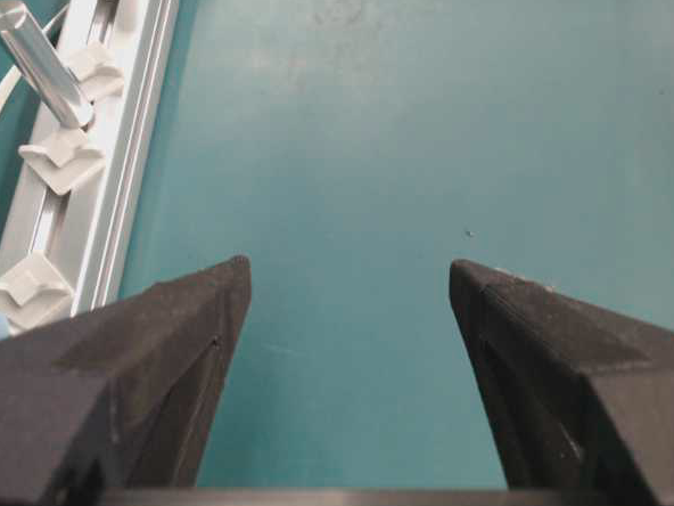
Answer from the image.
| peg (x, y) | (34, 57) |
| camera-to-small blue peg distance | No small blue peg in view. |
